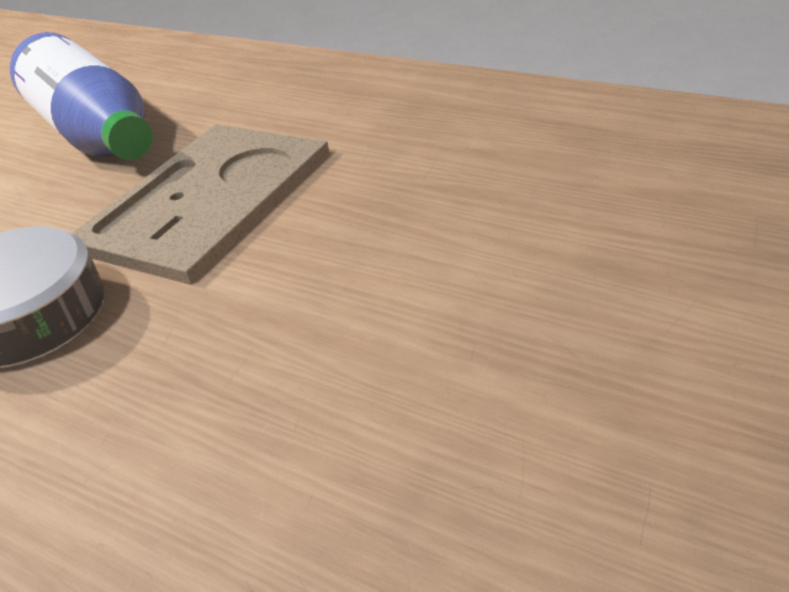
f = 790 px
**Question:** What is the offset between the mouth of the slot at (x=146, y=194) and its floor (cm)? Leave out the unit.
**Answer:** 0.6

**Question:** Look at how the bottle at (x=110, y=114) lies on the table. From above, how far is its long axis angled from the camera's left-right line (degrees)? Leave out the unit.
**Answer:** 53

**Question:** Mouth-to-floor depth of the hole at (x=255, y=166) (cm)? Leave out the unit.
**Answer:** 0.4

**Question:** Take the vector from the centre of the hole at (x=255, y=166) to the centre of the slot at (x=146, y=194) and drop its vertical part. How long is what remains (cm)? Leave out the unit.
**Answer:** 7.1

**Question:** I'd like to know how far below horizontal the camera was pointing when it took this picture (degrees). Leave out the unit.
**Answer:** 39

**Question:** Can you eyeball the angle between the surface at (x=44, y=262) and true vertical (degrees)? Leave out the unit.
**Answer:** 90

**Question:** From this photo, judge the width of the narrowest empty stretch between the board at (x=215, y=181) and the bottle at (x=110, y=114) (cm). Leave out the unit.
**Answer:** 1.4

